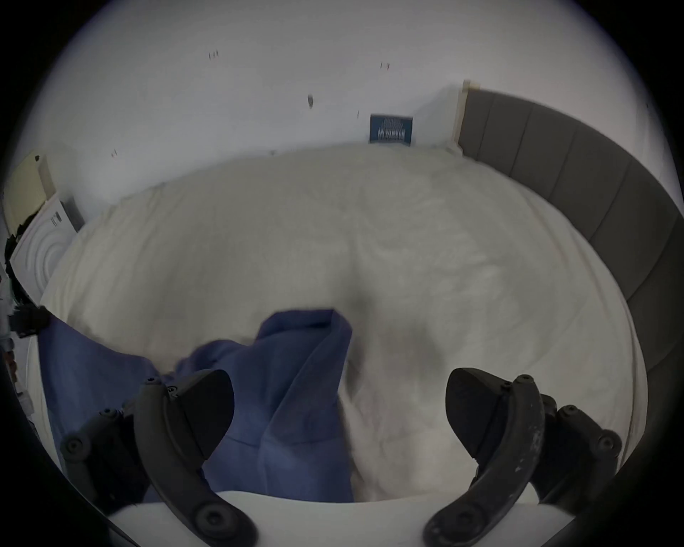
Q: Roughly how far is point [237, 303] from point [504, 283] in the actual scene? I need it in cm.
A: 31.5cm
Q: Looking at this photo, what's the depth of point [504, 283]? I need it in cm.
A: 19.9cm
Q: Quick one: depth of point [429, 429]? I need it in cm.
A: 11.6cm
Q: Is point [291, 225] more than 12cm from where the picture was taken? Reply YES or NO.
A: YES
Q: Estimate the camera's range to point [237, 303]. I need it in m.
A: 0.195m
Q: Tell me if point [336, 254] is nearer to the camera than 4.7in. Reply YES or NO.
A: NO
